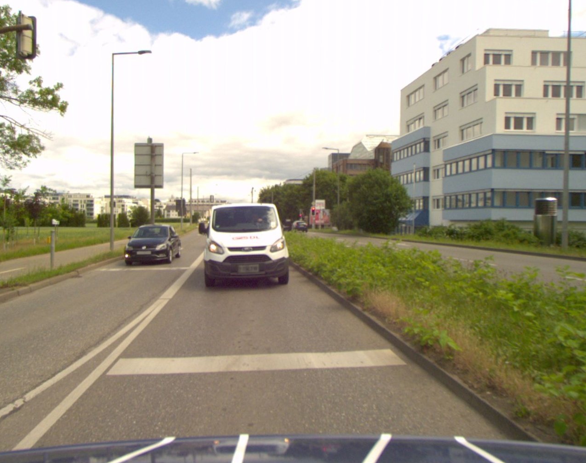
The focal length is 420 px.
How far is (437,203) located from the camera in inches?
2117

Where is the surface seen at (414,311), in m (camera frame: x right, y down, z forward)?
(1.72, 1.17, 6.45)

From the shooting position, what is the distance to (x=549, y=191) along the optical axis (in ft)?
142

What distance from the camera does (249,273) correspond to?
954cm

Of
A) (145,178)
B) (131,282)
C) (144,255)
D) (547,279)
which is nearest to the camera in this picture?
(131,282)

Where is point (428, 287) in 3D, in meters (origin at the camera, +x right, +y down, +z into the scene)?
(2.26, 0.96, 7.56)

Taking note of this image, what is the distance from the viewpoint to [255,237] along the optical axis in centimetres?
945

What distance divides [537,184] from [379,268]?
3809cm

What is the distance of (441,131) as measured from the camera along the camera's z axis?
52.3 meters

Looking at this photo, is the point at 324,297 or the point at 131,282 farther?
the point at 131,282

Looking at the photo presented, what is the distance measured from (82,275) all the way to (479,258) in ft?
48.1

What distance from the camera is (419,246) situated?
982 inches

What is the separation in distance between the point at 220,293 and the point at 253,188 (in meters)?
52.5

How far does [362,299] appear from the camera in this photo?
23.2 feet

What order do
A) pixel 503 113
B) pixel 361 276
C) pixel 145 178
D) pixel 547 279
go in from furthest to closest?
pixel 503 113
pixel 145 178
pixel 547 279
pixel 361 276

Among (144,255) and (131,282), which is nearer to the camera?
(131,282)

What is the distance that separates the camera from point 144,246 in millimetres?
14254

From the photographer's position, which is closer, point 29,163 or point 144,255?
point 144,255

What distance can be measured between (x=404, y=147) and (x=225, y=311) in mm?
56990

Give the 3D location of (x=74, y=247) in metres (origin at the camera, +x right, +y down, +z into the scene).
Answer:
(-16.79, 1.21, 30.32)

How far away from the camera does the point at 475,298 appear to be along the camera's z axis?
655cm

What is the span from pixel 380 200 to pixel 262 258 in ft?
92.0

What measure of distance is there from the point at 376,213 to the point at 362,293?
102ft
